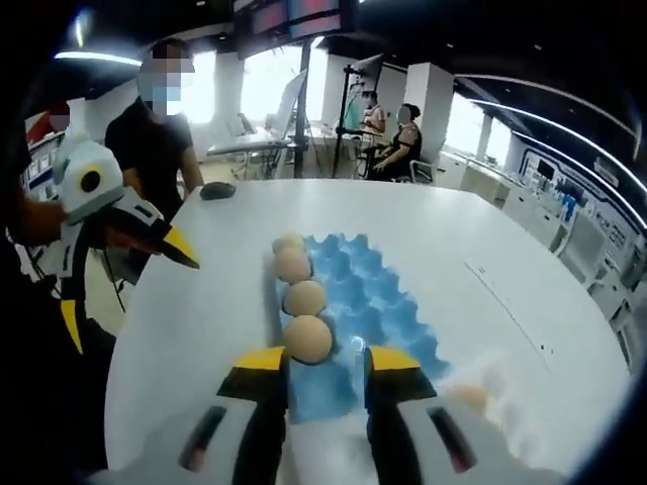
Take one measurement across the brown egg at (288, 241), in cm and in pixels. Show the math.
Actual span ≈ 4.0 cm
Opposite edges: (273, 244), (303, 240)
Apparent span = √((303 - 273)² + (244 - 240)²) = 30 px
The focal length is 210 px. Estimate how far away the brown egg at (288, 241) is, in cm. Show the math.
Depth = focal length × actual span / apparent span = 210 × 4.0 / 30 = 28.0 cm
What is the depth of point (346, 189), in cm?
60.3
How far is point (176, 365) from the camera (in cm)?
15.5
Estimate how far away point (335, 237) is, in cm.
31.6
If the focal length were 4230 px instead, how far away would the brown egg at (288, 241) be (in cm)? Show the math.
Depth = focal length × actual span / apparent span = 4230 × 4.0 / 30 = 564.0 cm
